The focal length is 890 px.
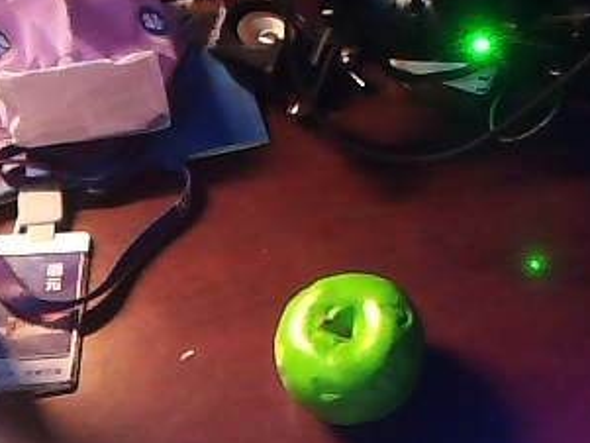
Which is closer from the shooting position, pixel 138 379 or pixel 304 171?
pixel 138 379

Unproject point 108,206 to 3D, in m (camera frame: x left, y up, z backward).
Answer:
(0.120, 0.010, -0.615)

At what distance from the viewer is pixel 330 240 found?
0.589 m

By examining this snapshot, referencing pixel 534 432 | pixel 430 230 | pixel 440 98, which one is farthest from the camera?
pixel 440 98

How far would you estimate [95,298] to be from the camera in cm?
57.3

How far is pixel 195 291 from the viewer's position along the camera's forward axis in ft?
1.888

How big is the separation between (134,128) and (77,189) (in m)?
0.054

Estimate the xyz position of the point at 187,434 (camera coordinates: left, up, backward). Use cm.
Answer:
(5.8, -11.9, -52.4)

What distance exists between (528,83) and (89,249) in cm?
29.5

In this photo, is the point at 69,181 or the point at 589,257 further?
the point at 69,181

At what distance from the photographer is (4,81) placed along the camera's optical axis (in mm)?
570

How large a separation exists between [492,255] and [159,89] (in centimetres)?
24.2

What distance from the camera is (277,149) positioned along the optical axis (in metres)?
0.635

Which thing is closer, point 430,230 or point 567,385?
point 567,385

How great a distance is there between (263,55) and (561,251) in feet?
0.809

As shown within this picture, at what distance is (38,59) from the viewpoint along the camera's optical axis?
0.572 meters

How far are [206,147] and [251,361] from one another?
0.534 feet

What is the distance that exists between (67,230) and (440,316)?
24.5 cm

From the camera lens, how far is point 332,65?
0.583 meters

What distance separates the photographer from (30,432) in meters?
0.533

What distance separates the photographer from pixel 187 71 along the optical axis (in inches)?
26.17

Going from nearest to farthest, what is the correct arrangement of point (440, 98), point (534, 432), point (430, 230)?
point (534, 432) → point (430, 230) → point (440, 98)

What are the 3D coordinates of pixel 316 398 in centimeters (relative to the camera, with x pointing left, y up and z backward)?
(-1.2, -9.2, -47.4)
